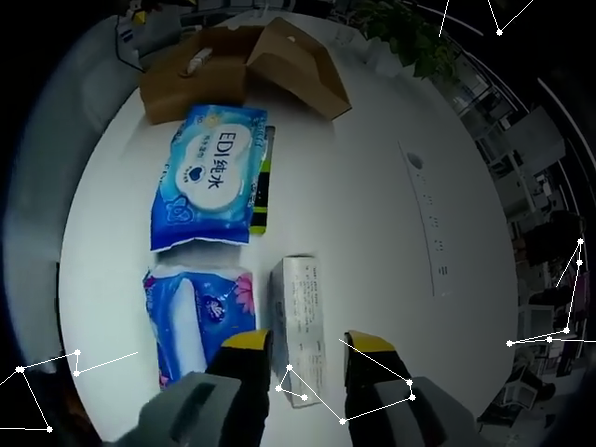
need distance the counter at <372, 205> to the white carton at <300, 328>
19.2 cm.
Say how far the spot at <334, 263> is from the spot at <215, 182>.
15.0 cm.
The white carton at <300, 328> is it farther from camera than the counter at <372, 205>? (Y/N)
N.
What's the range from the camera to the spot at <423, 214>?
28.2 cm.
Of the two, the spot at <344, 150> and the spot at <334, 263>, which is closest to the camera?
The spot at <334, 263>.
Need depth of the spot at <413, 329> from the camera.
22.0 cm.
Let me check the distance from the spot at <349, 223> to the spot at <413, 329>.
17.1 cm.
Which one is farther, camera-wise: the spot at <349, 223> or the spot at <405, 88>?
The spot at <405, 88>.
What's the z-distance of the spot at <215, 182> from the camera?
16.7 cm.
